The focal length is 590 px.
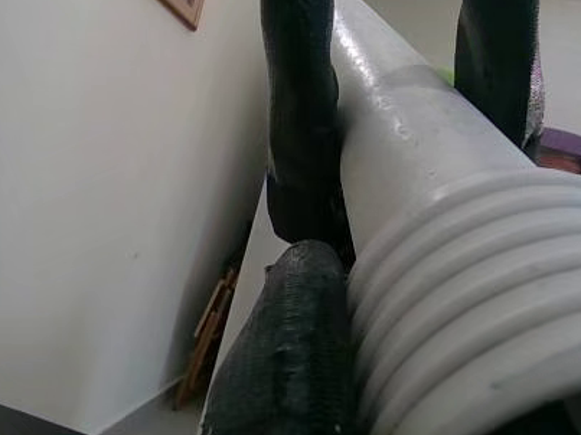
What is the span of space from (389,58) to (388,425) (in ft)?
0.300

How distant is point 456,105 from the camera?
11.2 cm

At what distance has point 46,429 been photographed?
530mm

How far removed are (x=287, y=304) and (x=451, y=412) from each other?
0.072 ft

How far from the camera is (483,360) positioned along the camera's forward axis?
6.6 centimetres

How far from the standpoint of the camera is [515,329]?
67 millimetres

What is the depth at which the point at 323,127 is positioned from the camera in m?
0.122

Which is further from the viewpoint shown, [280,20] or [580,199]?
[280,20]

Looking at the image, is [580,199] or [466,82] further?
[466,82]

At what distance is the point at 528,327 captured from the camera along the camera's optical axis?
66mm

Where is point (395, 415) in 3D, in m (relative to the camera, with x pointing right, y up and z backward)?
(0.012, -0.023, -0.067)

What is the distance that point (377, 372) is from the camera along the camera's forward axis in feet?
0.222

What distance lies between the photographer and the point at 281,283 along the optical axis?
7.3 centimetres

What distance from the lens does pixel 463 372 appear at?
6.6 centimetres

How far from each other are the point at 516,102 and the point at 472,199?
62 millimetres

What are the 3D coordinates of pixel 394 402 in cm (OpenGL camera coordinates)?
(1.2, -2.1, -6.7)

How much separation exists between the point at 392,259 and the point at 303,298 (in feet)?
0.038

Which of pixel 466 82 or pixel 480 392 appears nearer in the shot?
pixel 480 392

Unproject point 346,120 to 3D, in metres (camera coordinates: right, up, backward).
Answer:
(0.012, 0.021, -0.124)
